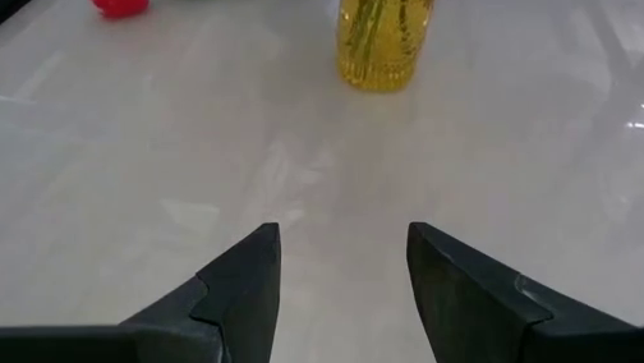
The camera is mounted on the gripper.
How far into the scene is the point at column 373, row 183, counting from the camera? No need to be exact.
0.26 m

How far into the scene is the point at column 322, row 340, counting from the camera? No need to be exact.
0.21 m

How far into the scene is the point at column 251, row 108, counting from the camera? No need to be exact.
0.30 m

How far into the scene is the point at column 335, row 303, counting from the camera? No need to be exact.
0.22 m

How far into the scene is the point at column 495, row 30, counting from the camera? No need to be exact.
0.37 m

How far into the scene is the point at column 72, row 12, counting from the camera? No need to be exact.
0.36 m

